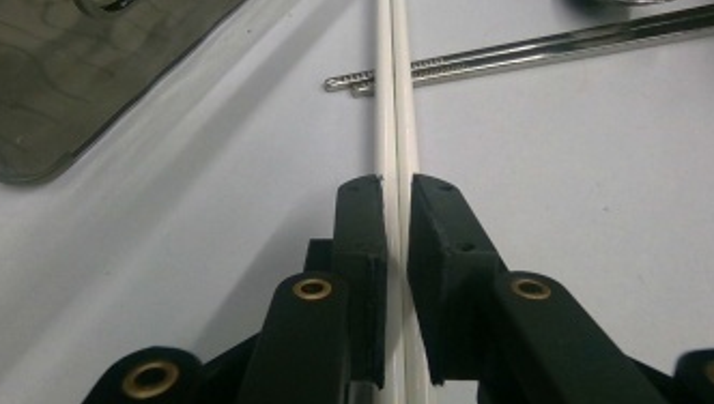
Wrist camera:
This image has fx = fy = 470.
(1) Is the spot at pixel (493,332) farther from the camera than the spot at pixel (259,13)? Write 1 for yes and 0 for no.
Solution: 0
(2) In terms of distance from the camera, does the spot at pixel (343,329) exceed the spot at pixel (702,252)? Write 1 for yes and 0 for no.
Solution: 0
(3) Pick the nearer of the spot at pixel (674,149) and the spot at pixel (231,327).
Solution: The spot at pixel (231,327).
(4) Let me know the depth of the spot at pixel (573,172).
Solution: 14.5 cm.
